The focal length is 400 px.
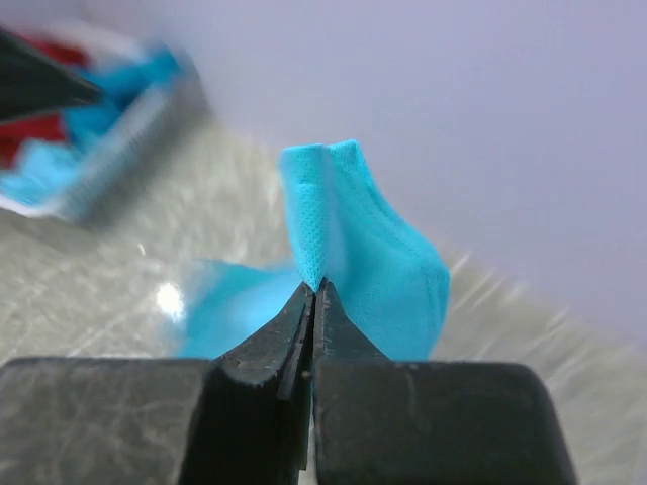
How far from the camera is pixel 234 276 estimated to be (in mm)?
625

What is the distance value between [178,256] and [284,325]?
60.2 centimetres

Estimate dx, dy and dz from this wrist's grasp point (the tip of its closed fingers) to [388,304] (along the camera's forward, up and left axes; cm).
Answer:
(3.0, -1.0, -3.1)

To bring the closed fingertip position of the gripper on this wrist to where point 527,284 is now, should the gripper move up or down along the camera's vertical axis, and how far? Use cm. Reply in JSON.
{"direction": "down", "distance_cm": 4.9}

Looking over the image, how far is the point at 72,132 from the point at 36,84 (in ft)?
1.384

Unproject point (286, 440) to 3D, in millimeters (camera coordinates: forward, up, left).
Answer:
(64, -32, 7)

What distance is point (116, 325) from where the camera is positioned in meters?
0.596

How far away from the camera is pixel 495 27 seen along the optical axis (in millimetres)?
355

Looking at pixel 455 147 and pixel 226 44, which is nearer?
pixel 455 147

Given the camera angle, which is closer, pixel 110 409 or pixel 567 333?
pixel 110 409

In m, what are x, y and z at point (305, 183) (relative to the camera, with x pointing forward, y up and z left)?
(0.153, 0.022, 0.010)

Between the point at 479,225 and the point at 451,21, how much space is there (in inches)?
11.34

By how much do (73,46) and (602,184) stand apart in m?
0.871

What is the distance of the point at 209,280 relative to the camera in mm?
632

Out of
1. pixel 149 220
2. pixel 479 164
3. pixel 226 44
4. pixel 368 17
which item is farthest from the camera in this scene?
pixel 149 220

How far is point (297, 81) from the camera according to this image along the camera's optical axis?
55.7 cm

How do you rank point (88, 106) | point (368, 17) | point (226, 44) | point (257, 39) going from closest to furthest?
point (88, 106) < point (368, 17) < point (257, 39) < point (226, 44)

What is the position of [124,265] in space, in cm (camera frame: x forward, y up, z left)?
(64.1, -4.0, 33.5)

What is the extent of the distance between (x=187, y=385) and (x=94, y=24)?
95.2 centimetres

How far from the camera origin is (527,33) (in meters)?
0.344

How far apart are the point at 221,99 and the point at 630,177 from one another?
61.1cm

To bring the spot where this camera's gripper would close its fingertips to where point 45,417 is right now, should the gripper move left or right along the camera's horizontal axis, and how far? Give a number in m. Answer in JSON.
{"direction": "left", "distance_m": 0.017}

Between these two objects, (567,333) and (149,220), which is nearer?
(567,333)

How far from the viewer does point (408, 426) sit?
30 millimetres

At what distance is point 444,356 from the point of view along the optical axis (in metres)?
0.586

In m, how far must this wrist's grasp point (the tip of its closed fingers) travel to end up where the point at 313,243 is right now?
0.018

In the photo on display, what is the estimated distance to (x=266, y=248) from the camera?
2.167 feet
